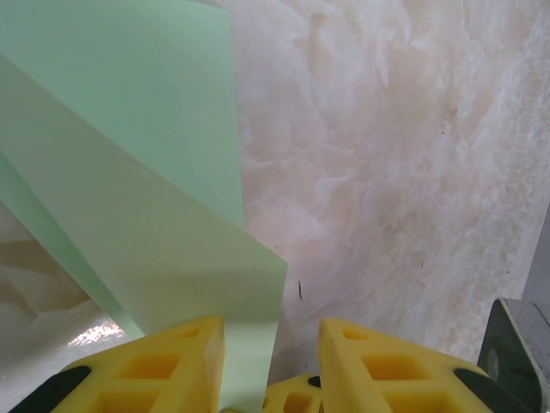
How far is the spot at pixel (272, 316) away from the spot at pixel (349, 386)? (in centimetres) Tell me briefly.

Around 4.5 centimetres, point to point.

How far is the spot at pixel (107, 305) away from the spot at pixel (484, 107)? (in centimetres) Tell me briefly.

Around 27.1 centimetres, point to point.

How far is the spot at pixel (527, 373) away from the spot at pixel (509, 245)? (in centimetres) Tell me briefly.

Around 36.9 centimetres, point to point.

